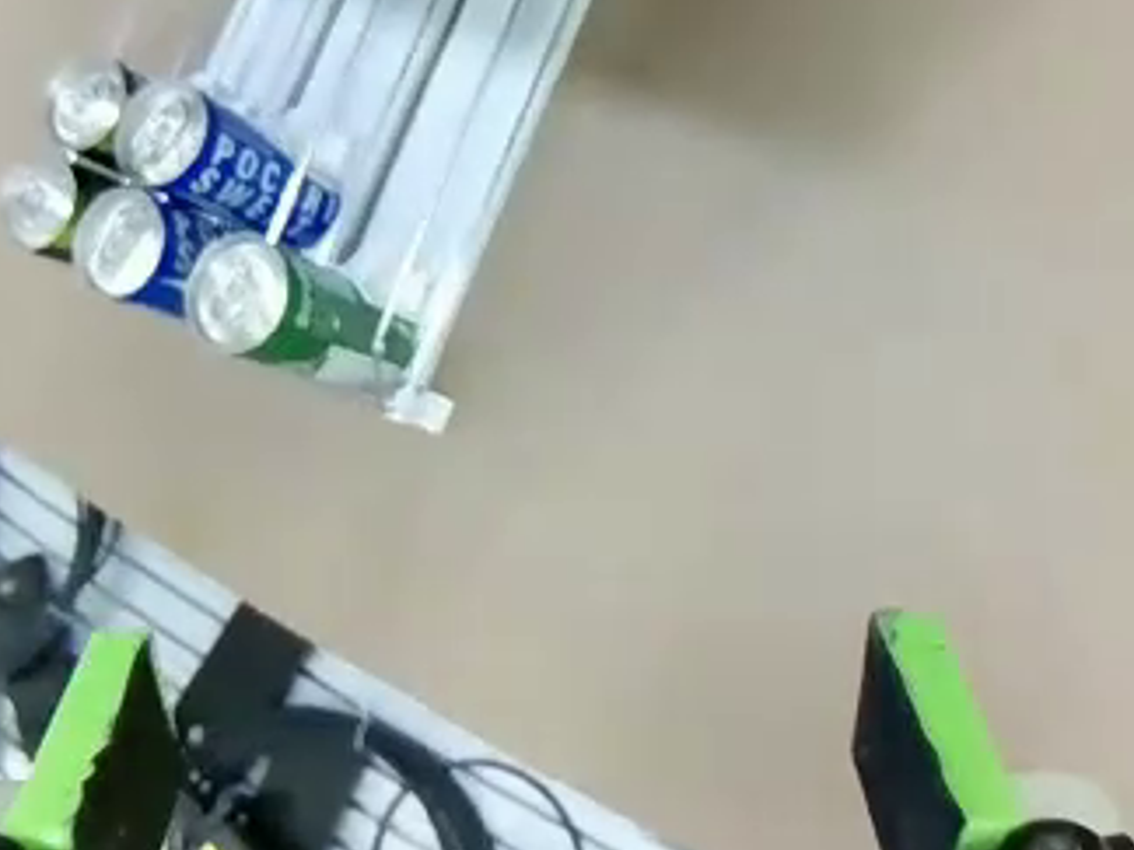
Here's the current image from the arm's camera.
Which direction, left or right, would you tug the blue can seen at (138, 239) to get it farther from the middle of the image?
Answer: Left
Would a gripper entering from the left border of the photo reach the blue can seen at (138, 239) sooner than one entering from the right border?
Answer: Yes
After a left-right mirror of this image, would the green can seen at (271, 306) sit in the left or right half?
Answer: Right
